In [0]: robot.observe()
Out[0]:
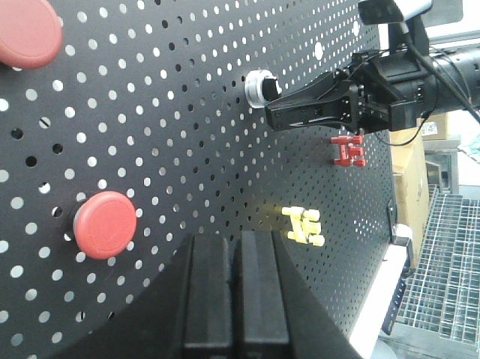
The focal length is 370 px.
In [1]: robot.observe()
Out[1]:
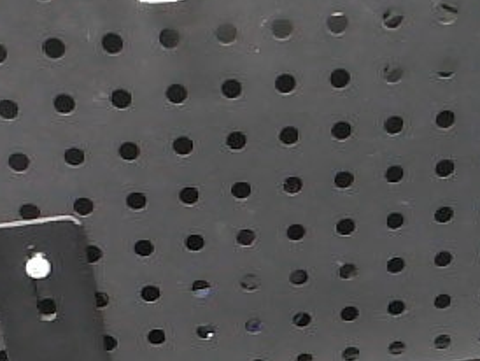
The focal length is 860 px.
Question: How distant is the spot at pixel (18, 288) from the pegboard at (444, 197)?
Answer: about 13.5 cm

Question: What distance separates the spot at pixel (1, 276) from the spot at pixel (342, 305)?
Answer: about 10.8 cm

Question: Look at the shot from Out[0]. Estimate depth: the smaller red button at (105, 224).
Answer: about 21.6 cm

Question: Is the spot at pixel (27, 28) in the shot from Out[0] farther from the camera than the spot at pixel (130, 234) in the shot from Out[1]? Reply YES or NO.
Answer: NO

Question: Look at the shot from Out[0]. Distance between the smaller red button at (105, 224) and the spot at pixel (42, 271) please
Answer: about 4.1 cm

